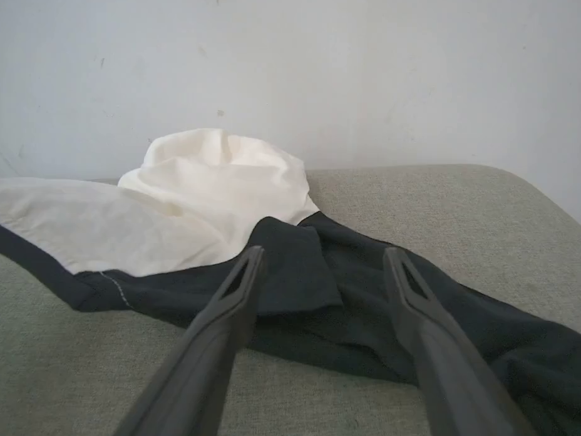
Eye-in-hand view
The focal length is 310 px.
Distance of the black sleeve seen at (364, 325) relative to point (424, 117)? 0.396m
Tell me how far into the scene the black sleeve seen at (364, 325) sits, measured from the camera. 0.193m
what depth is point (109, 276) at 0.207m
Distance from camera to point (396, 210): does it exceed 0.4m? Answer yes or no. no
Work out how far point (424, 117) is from the camera's viewpoint. 0.472m
Check whether the distance from the camera to point (223, 260) is below 0.6m. Answer yes or no. yes
